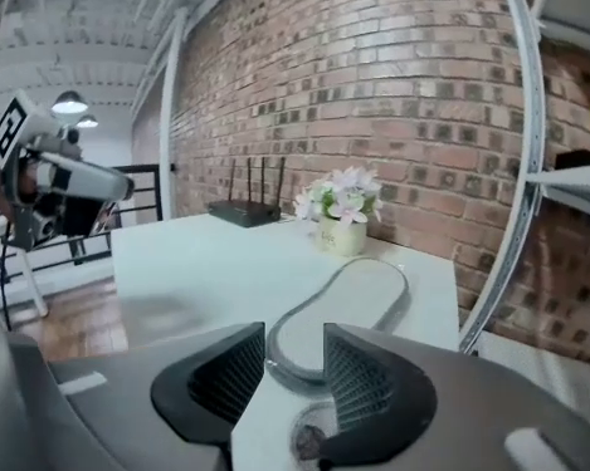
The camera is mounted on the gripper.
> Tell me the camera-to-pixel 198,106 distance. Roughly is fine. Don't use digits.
one hundred seventeen centimetres
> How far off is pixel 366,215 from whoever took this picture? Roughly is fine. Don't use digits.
forty centimetres
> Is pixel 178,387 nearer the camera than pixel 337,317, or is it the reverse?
pixel 178,387
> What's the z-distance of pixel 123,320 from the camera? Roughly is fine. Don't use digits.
eighteen centimetres
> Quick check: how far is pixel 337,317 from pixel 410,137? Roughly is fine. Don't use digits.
fifty centimetres
